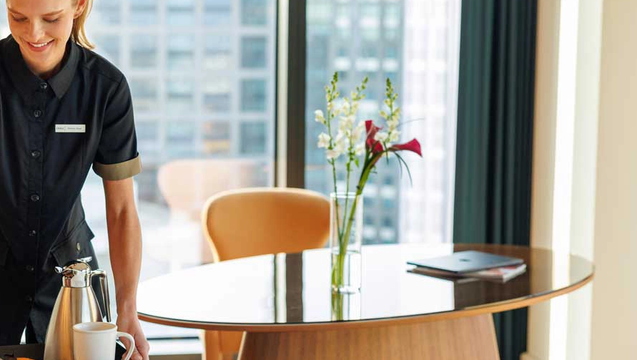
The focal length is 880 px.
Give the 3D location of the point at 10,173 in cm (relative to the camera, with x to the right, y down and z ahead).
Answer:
(-67, -1, 189)

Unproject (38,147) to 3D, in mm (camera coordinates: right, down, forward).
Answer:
(-610, -71, 1892)

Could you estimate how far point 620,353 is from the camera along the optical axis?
3709 mm

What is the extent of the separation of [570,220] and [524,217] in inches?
14.7

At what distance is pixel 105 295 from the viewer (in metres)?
1.74

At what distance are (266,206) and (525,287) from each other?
3.72 feet

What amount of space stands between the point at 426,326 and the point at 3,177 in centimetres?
126

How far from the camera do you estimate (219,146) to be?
13.5ft

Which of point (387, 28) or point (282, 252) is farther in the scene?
point (387, 28)

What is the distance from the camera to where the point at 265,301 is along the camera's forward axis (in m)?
2.38

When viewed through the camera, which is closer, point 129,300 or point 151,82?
point 129,300

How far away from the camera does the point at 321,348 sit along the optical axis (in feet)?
7.83

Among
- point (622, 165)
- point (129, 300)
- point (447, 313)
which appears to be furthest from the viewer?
point (622, 165)

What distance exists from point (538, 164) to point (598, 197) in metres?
0.46

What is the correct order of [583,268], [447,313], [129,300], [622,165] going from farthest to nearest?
[622,165]
[583,268]
[447,313]
[129,300]

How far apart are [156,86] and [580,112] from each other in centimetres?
187

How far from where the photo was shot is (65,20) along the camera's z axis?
1.76 m

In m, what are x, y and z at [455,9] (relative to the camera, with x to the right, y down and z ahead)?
(0.63, -0.79, 4.09)

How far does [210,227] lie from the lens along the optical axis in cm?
326

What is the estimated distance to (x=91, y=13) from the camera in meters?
3.85

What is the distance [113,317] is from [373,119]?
5.33ft

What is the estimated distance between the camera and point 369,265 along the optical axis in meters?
2.89
